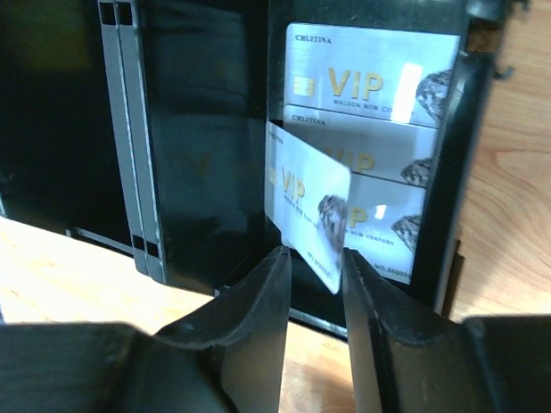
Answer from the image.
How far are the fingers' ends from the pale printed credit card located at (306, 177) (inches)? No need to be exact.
~2 inches.
